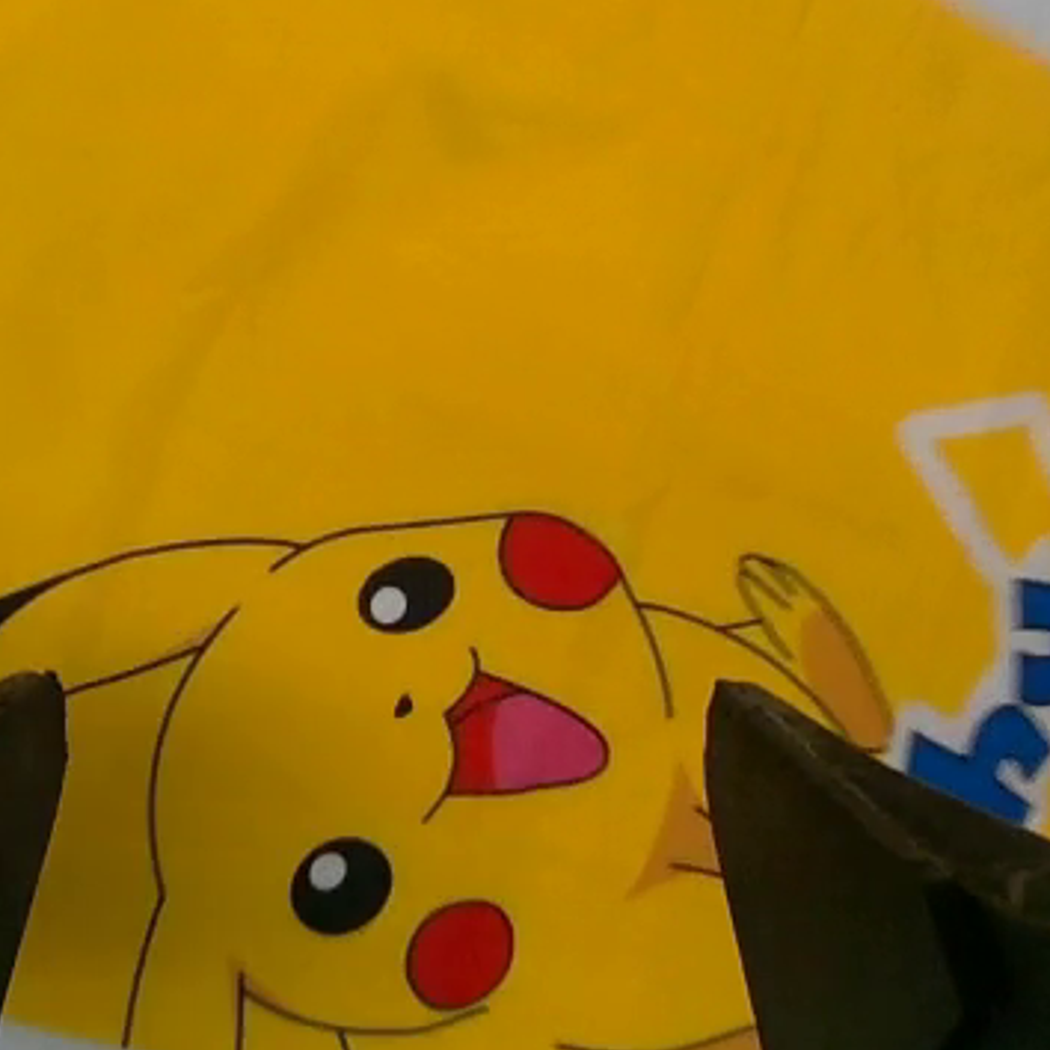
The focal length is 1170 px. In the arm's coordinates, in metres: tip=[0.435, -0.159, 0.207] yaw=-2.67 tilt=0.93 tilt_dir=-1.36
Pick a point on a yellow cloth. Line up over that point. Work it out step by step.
Yellow cloth: pixel (268, 200)
Going straight down, the gripper lands at: (180, 629)
Gap right in the picture: about 0.023 m
Gap up in the picture: about 0.124 m
Picture right, in the arm's axes = (cos(yaw), sin(yaw)) = (cos(-2.67), sin(-2.67)) = (-0.891, -0.454)
Picture up, in the arm's axes = (-sin(yaw), cos(yaw)) = (0.454, -0.891)
Move = gap right * picture right + gap up * picture up = 0.023 * (-0.891, -0.454) + 0.124 * (0.454, -0.891) = (0.036, -0.121) m
Target = tip + move = (0.435, -0.159) + (0.036, -0.121) = (0.471, -0.280) m
Length of the move = sqrt(0.036^2 + (-0.121)^2) = 0.126 m
Lined up to begin with (within 0.02 m)? 0.126 >= 0.02, so no
